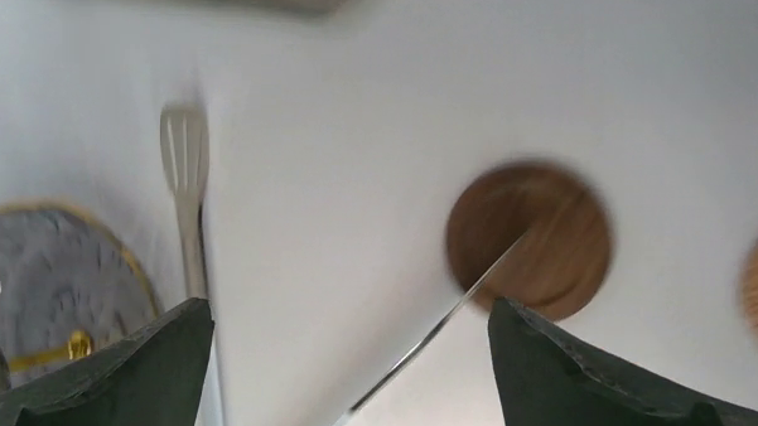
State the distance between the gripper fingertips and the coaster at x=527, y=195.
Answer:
177 millimeters
